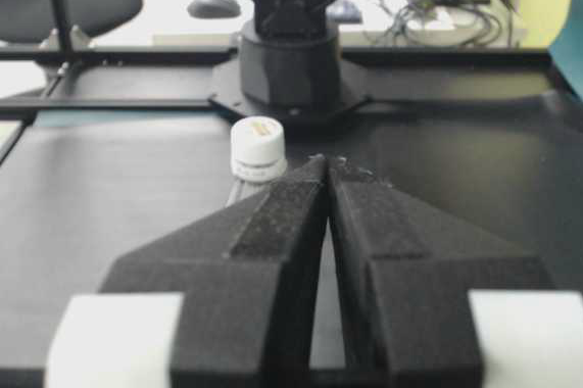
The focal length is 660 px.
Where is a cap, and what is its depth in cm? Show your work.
Location: (257, 144)
Opposite edges: (258, 115), (258, 184)
Span in the image = 184 - 115 = 69 px
Physical span ≈ 4.2 cm
Depth = focal length * physical span / span in the image = 660 * 4.2 / 69 = 40.2 cm
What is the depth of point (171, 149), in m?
0.77
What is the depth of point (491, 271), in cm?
8.4
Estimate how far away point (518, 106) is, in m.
0.84
